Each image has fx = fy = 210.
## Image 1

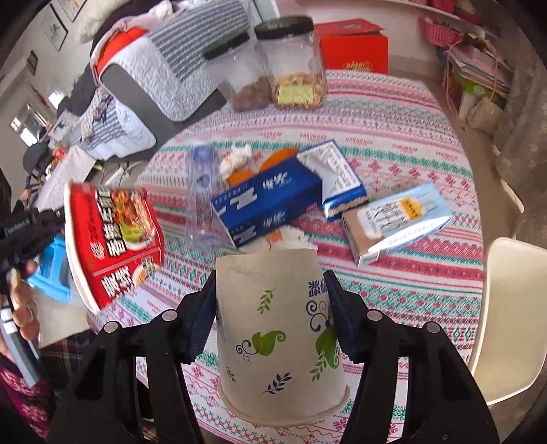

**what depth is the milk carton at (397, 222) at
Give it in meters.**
0.187 metres

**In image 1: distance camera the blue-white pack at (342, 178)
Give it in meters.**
0.245 metres

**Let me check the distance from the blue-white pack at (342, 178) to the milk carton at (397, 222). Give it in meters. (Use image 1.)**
0.089 metres

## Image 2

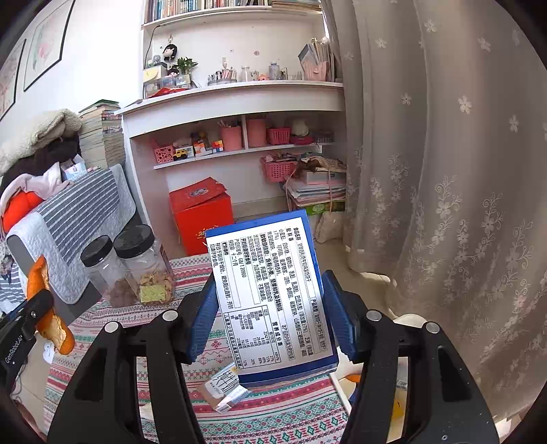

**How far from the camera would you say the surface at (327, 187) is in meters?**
0.912 metres

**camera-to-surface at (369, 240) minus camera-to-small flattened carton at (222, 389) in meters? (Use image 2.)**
0.478 metres

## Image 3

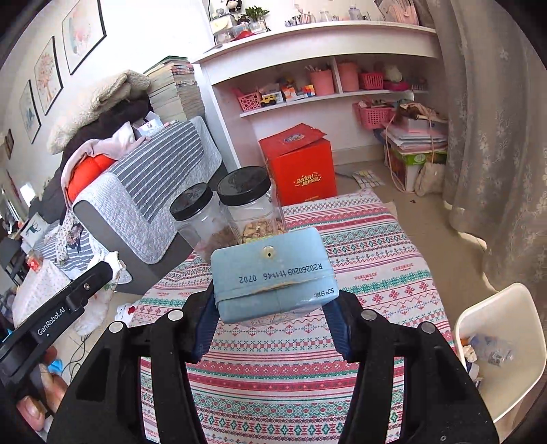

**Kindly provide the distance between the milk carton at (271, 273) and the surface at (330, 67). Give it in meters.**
1.006 metres

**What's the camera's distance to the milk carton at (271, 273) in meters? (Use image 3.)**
0.087 metres

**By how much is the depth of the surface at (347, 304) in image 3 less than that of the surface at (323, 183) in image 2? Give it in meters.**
0.829 metres

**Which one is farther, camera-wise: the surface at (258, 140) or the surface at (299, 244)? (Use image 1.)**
the surface at (258, 140)

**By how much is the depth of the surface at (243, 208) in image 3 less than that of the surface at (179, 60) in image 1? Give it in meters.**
0.105 metres

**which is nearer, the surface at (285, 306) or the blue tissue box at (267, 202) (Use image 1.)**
the surface at (285, 306)

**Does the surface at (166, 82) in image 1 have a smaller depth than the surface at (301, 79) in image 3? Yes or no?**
yes

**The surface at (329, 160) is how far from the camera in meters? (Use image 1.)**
0.261 metres

